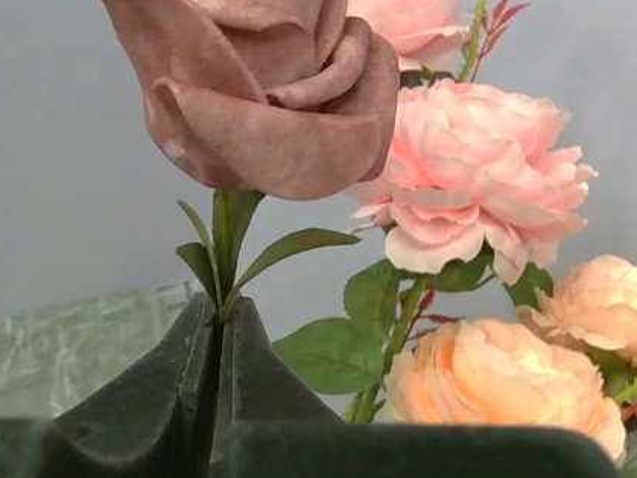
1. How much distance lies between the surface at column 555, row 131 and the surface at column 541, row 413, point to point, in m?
About 0.083m apart.
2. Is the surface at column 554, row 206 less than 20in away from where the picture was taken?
Yes.
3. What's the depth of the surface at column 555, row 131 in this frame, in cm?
Close to 20.5cm.
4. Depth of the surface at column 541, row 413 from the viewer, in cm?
That's 19.9cm.
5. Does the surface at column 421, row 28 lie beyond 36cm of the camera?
No.
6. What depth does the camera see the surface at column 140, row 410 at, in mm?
Roughly 79mm from the viewpoint.
